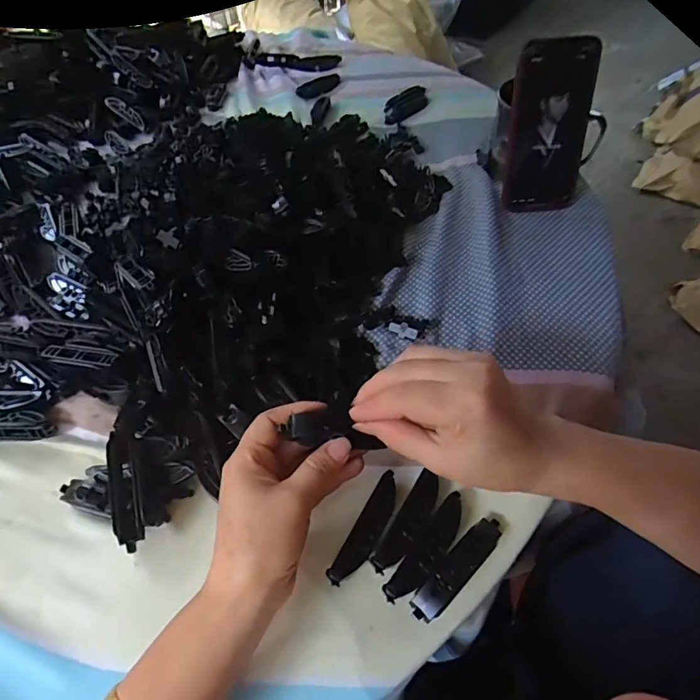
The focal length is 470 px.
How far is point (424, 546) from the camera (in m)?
0.299
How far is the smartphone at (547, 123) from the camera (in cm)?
47.2
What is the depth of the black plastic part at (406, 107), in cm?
67.0
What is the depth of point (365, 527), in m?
0.309
